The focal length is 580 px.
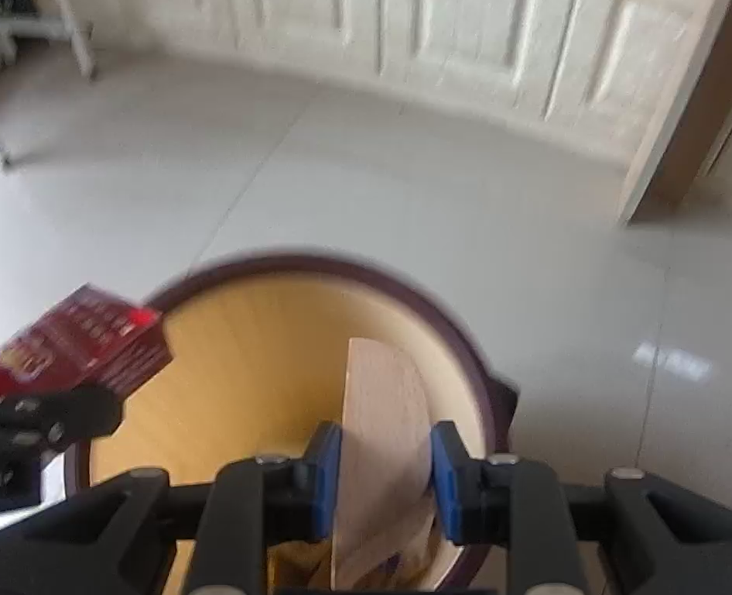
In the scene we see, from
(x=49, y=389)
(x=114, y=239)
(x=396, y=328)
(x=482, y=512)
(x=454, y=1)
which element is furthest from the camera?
(x=114, y=239)

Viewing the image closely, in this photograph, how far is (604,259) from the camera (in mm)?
958

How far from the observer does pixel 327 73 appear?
1.196m

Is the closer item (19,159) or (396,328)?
(396,328)

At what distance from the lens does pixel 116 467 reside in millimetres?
329

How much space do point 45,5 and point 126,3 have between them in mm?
334

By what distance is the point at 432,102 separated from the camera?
3.786 ft

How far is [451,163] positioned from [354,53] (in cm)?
31.6

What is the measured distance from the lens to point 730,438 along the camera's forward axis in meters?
0.776

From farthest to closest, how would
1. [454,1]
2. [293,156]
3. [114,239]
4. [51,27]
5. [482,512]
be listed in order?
[51,27], [293,156], [114,239], [454,1], [482,512]

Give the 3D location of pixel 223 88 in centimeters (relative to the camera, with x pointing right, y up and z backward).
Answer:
(-32.8, 47.2, -122.4)

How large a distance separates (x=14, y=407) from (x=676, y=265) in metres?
1.049

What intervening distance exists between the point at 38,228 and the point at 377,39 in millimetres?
785

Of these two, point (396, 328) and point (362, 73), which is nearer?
point (396, 328)

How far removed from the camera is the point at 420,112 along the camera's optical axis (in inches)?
45.68

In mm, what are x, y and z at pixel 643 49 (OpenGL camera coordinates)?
(472, 425, -841)

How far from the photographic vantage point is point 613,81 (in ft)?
3.028

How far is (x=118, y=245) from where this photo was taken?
100.5cm

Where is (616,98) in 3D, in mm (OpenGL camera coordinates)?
(459, 367, -948)

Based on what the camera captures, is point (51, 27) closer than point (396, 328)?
No

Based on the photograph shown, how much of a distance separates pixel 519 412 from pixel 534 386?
0.050m

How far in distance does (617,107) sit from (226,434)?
89.9cm

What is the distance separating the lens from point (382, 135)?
1.124 meters
